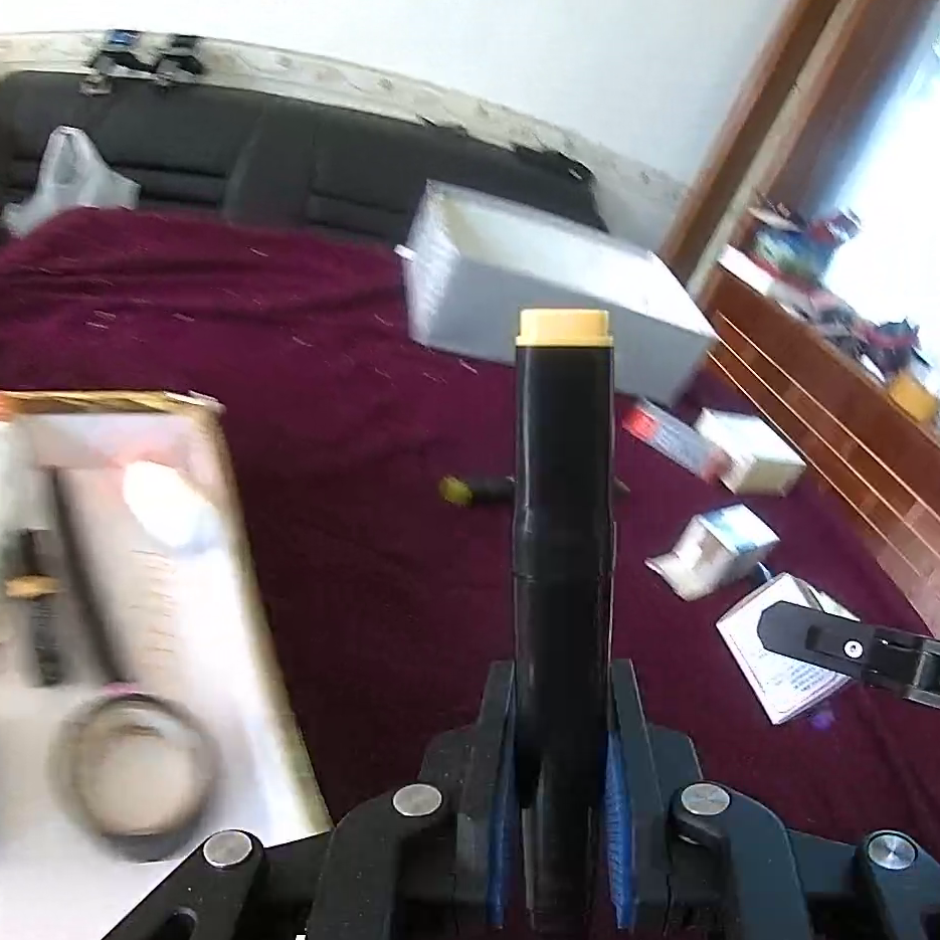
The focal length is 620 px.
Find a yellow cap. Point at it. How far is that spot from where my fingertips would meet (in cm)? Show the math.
Where the fingertips would meet: at (550, 686), depth ≈ 13.1 cm
Yellow cap: at (541, 325), depth ≈ 8.5 cm
Ahead = object depth - fingertip depth = 8.5 - 13.1 = -4.6 cm
Right of the fingertips ≈ -0.1 cm
Down from the fingertips ≈ -6.3 cm
Distance = sqrt(ahead^2 + right^2 + down^2) = sqrt((-4.6)^2 + (-0.1)^2 + (-6.3)^2) = 7.8 cm
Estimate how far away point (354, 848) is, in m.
0.066
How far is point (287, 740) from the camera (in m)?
0.175
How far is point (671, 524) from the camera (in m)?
0.468
